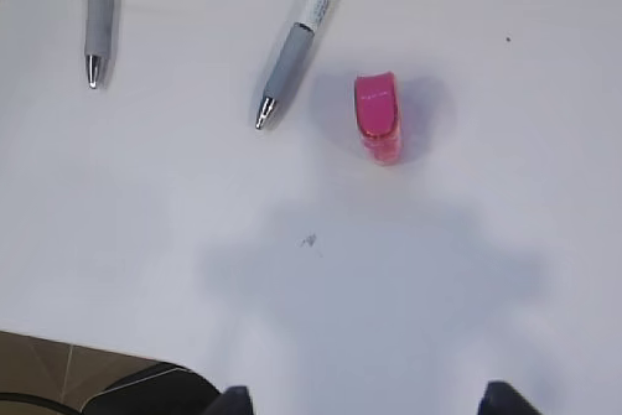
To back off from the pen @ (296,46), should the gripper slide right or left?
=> right
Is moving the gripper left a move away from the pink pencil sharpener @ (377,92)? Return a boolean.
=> true
